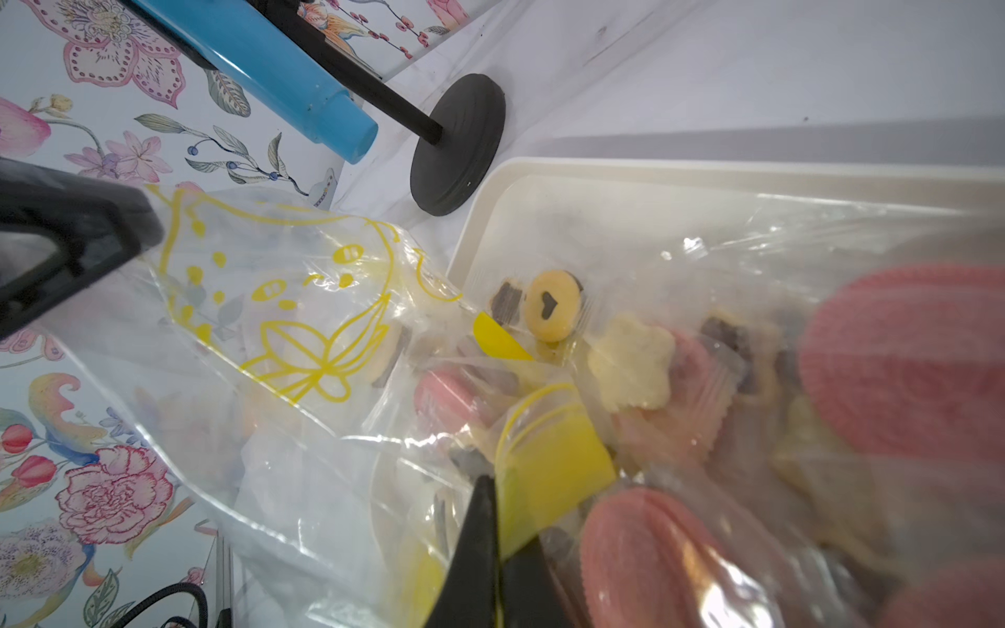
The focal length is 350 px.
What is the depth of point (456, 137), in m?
0.27
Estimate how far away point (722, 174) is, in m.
0.12
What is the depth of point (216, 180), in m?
0.55
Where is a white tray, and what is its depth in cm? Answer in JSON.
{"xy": [644, 201], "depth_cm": 14.4}
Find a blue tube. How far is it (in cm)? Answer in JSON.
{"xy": [225, 29], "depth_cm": 15.3}
